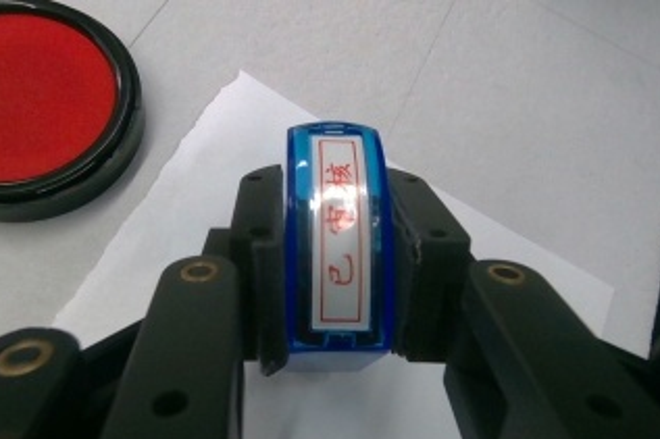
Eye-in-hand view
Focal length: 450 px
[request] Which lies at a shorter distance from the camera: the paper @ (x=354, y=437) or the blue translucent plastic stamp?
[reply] It looks like the blue translucent plastic stamp is nearer.
